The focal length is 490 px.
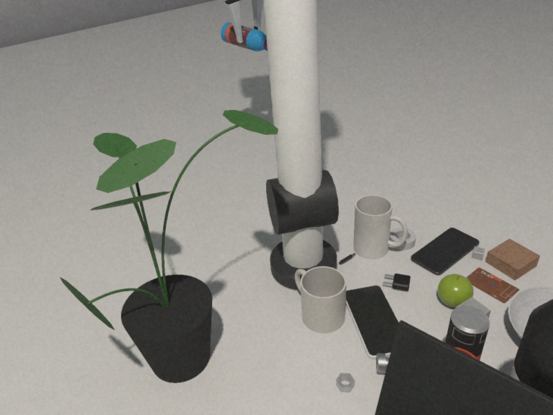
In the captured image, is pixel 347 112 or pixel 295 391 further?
pixel 347 112

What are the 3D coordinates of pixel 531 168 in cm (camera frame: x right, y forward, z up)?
(66.4, 126.7, 10.2)

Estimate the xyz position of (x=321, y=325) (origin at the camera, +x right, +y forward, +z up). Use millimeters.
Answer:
(78, 852, -207)

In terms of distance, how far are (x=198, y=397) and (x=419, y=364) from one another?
35.6 cm

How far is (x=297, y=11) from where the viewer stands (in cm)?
69.8

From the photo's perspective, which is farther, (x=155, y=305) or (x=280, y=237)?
(x=280, y=237)

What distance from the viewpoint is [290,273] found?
944mm

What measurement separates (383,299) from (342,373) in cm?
18.9

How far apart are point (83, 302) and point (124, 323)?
10.8cm

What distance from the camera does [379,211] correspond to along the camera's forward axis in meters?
1.026

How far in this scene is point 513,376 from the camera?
1.987 feet

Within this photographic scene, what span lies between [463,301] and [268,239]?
42.8cm

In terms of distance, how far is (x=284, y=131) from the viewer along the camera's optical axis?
2.627 ft

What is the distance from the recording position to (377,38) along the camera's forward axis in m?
2.273

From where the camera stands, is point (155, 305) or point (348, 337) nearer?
point (155, 305)

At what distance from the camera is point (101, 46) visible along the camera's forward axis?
2.439 m

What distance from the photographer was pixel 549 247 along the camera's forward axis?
3.315ft
